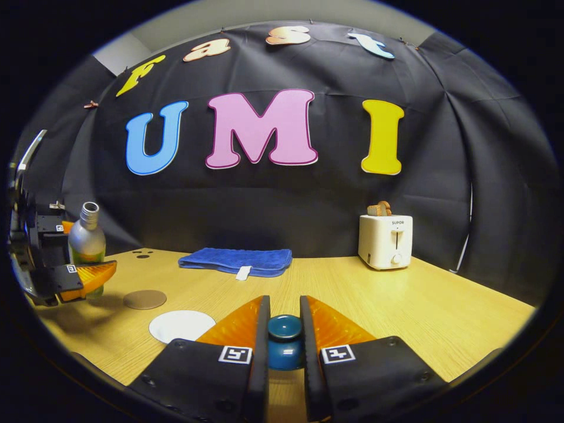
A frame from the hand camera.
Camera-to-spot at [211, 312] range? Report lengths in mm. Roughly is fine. 279 millimeters
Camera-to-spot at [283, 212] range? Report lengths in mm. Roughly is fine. 645 millimeters
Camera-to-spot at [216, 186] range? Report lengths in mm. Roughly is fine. 631 millimeters
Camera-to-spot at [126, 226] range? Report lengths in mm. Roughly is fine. 676 millimeters
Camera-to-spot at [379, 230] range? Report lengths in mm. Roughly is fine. 461 millimeters
